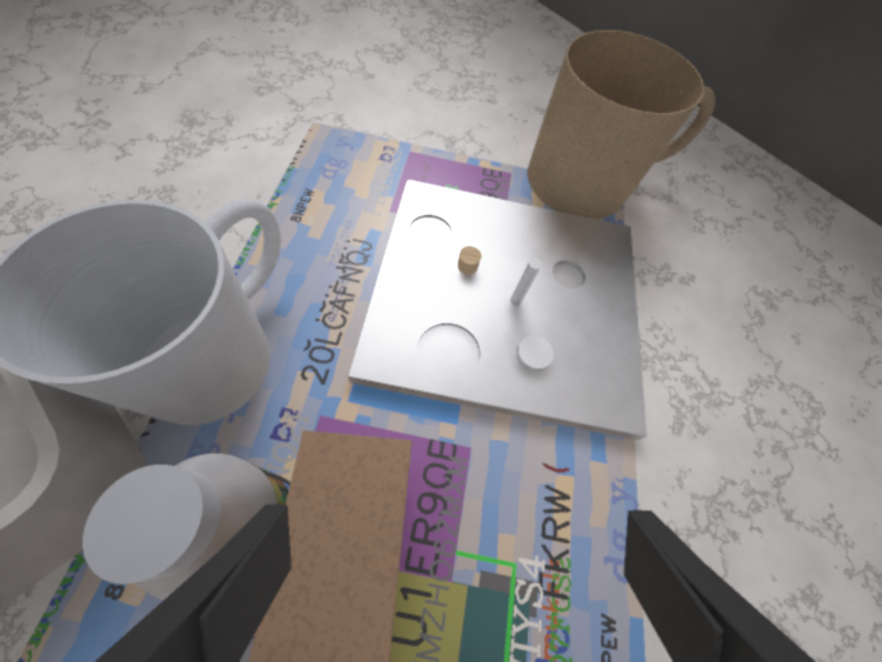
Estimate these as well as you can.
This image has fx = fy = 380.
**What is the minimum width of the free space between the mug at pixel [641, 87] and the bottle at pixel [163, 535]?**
28.5 centimeters

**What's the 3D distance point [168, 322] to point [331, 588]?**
20.0 centimeters

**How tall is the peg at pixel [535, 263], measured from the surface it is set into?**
4.4 centimeters

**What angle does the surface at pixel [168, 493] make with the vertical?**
90°

